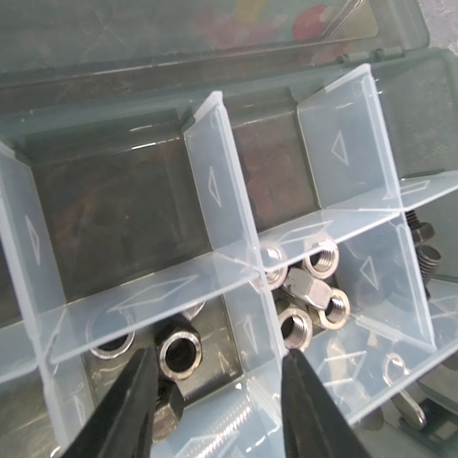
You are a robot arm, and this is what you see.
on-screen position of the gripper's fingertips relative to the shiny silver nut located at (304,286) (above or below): below
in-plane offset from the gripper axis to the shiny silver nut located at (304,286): 4.6 cm to the right / 2.2 cm down
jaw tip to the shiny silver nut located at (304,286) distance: 7.7 cm
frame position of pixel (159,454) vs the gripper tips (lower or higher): lower
